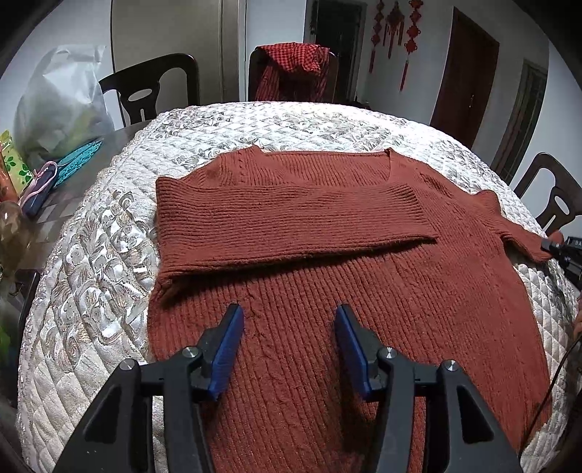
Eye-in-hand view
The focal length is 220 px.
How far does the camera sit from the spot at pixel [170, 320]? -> I'd estimate 11.4 centimetres.
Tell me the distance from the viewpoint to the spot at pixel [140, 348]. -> Around 10.7 centimetres.
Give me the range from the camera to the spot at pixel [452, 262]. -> Looks like 15.4 centimetres.
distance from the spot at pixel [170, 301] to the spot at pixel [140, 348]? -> Looks like 3.8 centimetres.
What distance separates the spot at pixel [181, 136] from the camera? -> That's 30.9 centimetres.
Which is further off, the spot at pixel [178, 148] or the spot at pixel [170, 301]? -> The spot at pixel [178, 148], it's more distant.
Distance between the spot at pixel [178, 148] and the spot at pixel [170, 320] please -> Roughly 27.5 centimetres.
